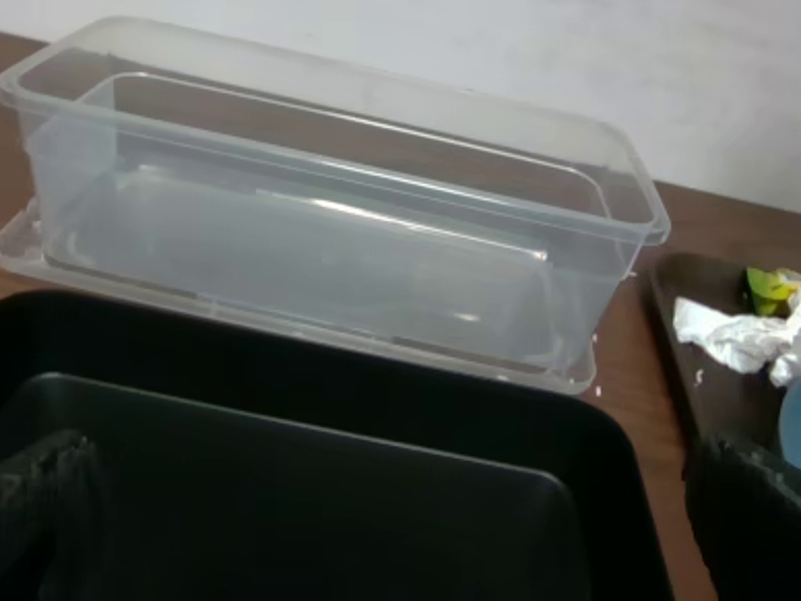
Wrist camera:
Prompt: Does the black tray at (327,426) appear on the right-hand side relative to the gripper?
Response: No.

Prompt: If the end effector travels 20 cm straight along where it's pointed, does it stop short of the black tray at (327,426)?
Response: No.

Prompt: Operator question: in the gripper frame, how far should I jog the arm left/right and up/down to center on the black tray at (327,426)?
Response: Left by 2.9 cm, then down by 13.7 cm.

